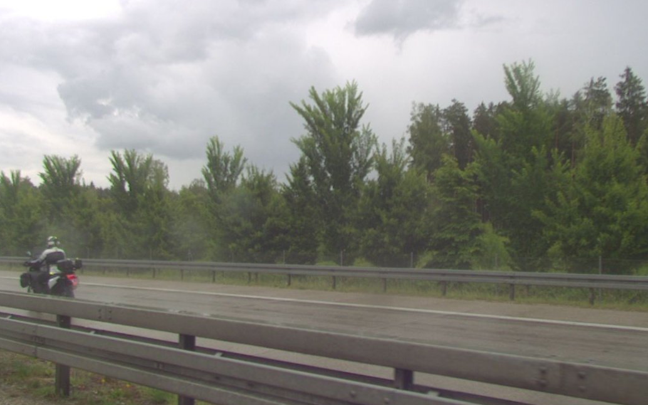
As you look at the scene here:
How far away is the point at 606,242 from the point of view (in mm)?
17084

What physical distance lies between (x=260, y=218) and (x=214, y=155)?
423 centimetres

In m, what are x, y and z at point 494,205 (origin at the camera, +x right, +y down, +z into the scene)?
(5.40, 0.11, 19.83)

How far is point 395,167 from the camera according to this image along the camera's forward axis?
2183 centimetres

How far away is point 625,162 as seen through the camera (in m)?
17.5

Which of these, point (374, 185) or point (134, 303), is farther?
point (374, 185)

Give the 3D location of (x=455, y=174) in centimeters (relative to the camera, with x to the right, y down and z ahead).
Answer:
(441, -90, 2110)

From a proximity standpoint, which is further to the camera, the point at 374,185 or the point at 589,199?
the point at 374,185

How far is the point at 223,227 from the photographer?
90.5ft

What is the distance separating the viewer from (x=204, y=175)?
28832 millimetres

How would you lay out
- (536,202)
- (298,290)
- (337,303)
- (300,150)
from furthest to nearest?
1. (300,150)
2. (298,290)
3. (536,202)
4. (337,303)

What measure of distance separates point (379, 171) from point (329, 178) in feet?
7.19

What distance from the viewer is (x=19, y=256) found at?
134ft

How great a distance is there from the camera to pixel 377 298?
56.0 feet

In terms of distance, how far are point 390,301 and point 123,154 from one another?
22.3 metres

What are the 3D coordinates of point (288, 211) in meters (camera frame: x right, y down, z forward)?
(-1.50, 0.37, 26.33)

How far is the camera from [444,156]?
2121 cm

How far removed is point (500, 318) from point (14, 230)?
36893mm

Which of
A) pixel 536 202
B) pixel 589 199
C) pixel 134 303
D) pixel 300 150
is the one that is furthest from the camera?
pixel 300 150

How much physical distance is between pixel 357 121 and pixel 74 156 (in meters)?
21.8

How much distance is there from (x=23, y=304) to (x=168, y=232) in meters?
14.5

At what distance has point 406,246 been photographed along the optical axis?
22.1 metres

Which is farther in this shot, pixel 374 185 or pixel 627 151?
pixel 374 185
